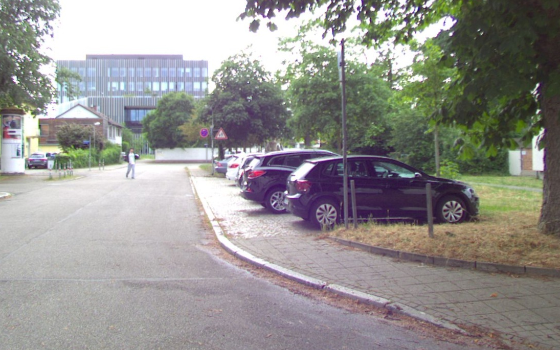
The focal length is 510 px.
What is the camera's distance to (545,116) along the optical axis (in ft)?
28.0

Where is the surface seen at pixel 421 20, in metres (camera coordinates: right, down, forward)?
(3.19, -3.43, 11.90)

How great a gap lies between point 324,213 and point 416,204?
192cm

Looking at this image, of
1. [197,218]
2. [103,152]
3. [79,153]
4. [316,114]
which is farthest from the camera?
[103,152]

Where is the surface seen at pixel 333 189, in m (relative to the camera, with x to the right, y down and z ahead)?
(1.01, 0.27, 10.26)

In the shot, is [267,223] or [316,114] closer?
[267,223]

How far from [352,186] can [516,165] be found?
25.7 meters

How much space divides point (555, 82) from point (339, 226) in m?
5.22

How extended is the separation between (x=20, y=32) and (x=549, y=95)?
104 ft

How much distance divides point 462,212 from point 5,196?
49.9ft

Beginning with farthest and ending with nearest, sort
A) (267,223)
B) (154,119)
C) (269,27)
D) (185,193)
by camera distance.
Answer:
(154,119)
(185,193)
(267,223)
(269,27)

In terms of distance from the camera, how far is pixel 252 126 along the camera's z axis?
33.9 m

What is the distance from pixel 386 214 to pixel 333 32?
3664 mm

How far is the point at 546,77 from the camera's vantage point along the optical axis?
702 cm

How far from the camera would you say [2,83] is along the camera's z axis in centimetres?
3129

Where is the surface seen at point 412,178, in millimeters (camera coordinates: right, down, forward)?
(2611, 56, 10685)

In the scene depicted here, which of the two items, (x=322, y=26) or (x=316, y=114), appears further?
(x=316, y=114)

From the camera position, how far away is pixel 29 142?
53.0 metres

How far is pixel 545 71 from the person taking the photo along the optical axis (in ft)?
23.1

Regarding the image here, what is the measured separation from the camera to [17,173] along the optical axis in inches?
1171

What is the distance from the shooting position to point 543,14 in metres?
6.02

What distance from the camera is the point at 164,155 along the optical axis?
7411cm

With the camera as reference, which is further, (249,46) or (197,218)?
(249,46)
